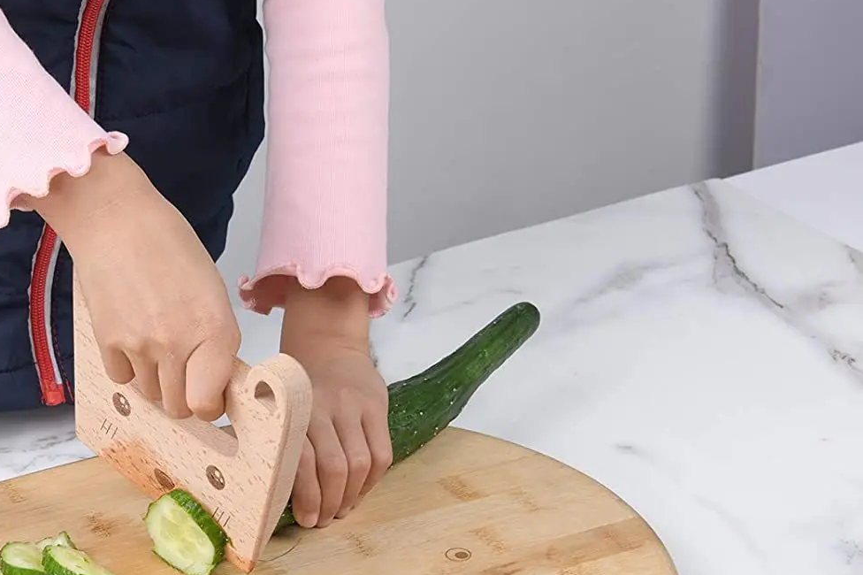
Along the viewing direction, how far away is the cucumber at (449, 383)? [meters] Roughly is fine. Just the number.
1.3
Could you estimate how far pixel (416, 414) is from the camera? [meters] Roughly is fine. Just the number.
1.2
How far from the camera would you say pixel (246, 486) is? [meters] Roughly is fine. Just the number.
1.1
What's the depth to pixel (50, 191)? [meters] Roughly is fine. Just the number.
1.1
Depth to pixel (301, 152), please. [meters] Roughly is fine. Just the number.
1.2
